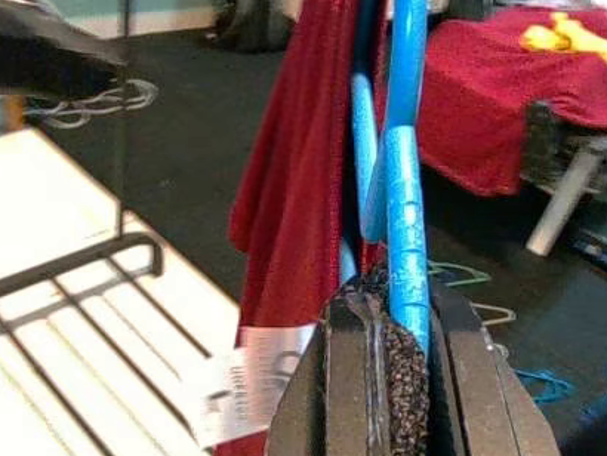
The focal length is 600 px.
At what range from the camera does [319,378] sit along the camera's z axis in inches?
3.04

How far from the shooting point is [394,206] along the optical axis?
0.101 m

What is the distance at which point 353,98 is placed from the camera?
15.3 cm

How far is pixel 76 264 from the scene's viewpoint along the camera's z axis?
3.465 feet

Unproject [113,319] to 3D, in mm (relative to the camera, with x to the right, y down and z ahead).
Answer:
(-349, 167, 1130)

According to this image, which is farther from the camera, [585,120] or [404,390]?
[585,120]

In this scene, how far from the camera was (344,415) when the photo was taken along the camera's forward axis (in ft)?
0.231

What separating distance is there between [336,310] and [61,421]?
39.05 inches

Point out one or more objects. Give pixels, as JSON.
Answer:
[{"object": "hanger", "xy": [401, 166]}]

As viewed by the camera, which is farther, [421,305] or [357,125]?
[357,125]

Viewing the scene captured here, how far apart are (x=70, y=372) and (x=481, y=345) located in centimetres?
105.0

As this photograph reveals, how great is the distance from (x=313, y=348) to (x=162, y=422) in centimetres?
97.7

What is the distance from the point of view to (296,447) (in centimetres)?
7.2

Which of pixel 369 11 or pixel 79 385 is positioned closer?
pixel 369 11

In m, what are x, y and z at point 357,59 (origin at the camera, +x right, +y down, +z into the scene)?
(0.014, -0.044, 0.157)

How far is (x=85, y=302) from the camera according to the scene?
3.752 ft

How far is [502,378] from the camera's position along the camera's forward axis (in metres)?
0.077

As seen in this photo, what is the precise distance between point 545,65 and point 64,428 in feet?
3.968
